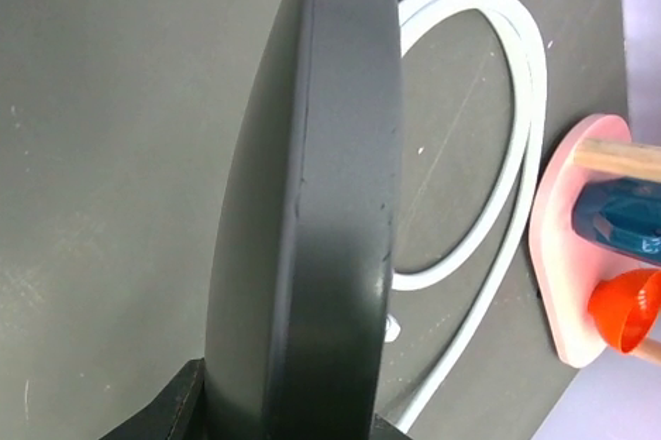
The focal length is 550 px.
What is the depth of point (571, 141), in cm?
54.5
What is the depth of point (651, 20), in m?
0.576
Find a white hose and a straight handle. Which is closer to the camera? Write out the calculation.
White hose: pixel (439, 2), depth: about 37.5 cm
Straight handle: pixel (641, 161), depth: about 49.9 cm
Depths: 37.5 < 49.9
Closer: white hose
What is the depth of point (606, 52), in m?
0.569
